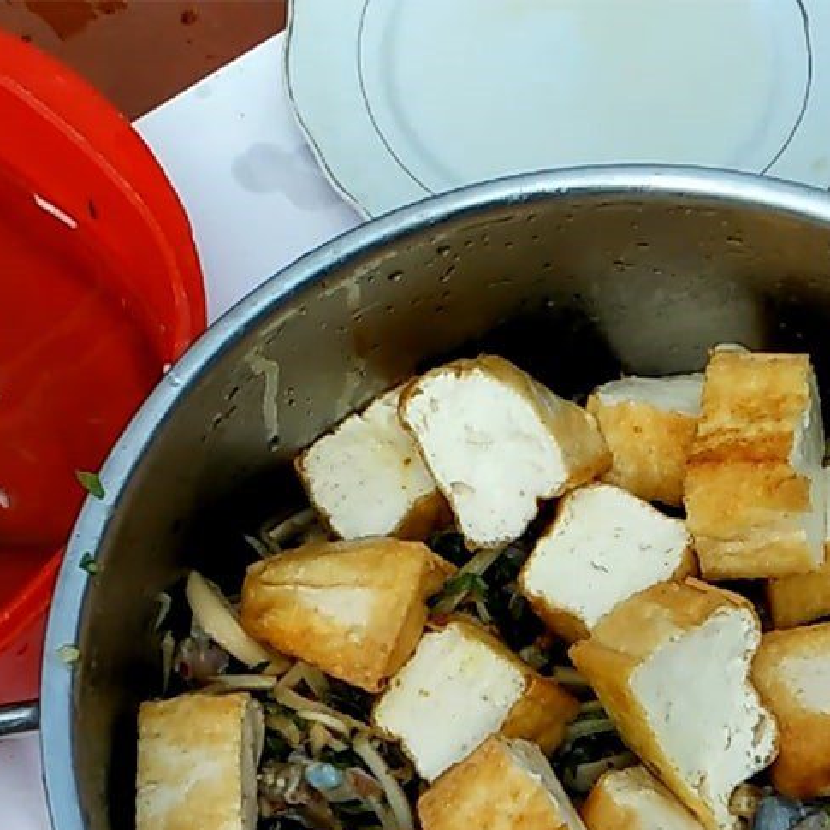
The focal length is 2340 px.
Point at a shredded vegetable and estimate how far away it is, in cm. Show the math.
Pixel: (221, 622)
Edge pixels: (187, 575), (259, 664)
Size in pixels = sqrt((259 - 187)^2 + (664 - 575)^2) = 114 px
Physical size ≈ 2.9 cm
Distance from the camera = focal length * physical size / size in pixels = 2340 * 2.9 / 114 = 59.5 cm
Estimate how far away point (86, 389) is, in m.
0.64
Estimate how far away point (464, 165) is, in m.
0.68
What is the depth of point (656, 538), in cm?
58.9
